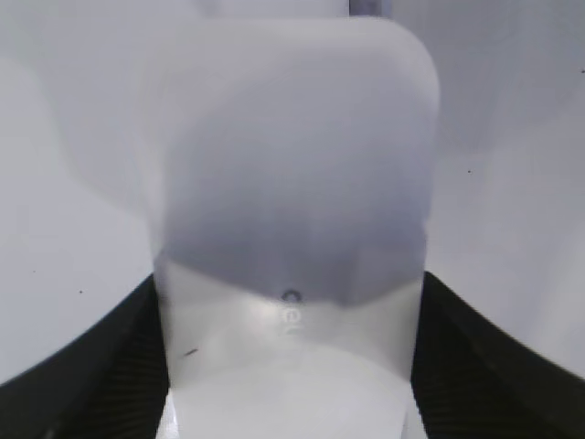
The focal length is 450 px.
> Does the eraser at pixel (292,183) sit beyond the 5 inches mark from the camera? Format: JSON
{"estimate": false}
> I'd like the distance from the camera to pixel (365,138). Report lengths in inches. Format: JSON
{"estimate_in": 4}
> How far into the scene is pixel (239,384), counting from the camera (inches)? Format: JSON
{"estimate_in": 4}
> Give me the depth of pixel (47,163). Report lengths in inches. Format: JSON
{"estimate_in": 8}
> Tell me if pixel (298,144) is nearer to the camera than 9 inches. Format: JSON
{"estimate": true}
> Is pixel (519,69) or pixel (328,315) the nearer one? Format: JSON
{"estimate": "pixel (328,315)"}
> From this vantage point, how far off is pixel (29,279) (inches)? Format: JSON
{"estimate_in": 9}
> need distance pixel (328,315) to pixel (47,163)
Report lengths in inches. Format: JSON
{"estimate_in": 6}
